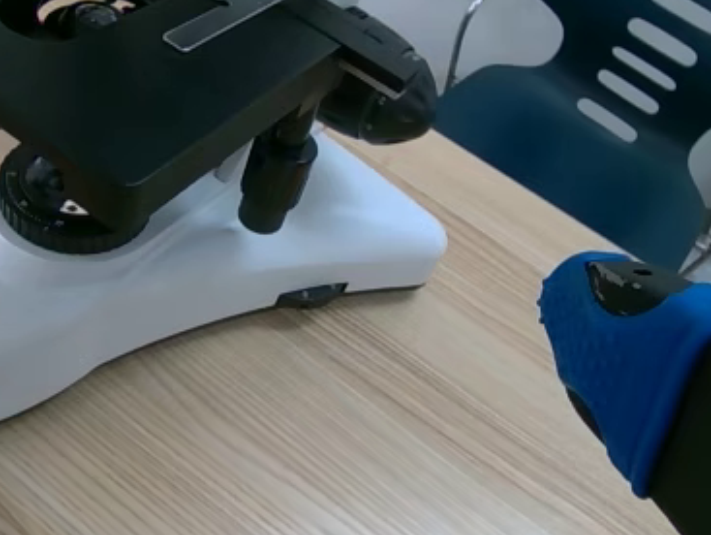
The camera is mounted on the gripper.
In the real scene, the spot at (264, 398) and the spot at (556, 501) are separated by 16.0 cm, point to point.
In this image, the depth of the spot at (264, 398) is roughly 37.9 cm.
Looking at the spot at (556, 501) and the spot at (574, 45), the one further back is the spot at (574, 45).
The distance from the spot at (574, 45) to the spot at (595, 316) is 124.3 cm.
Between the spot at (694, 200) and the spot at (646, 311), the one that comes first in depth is the spot at (646, 311).
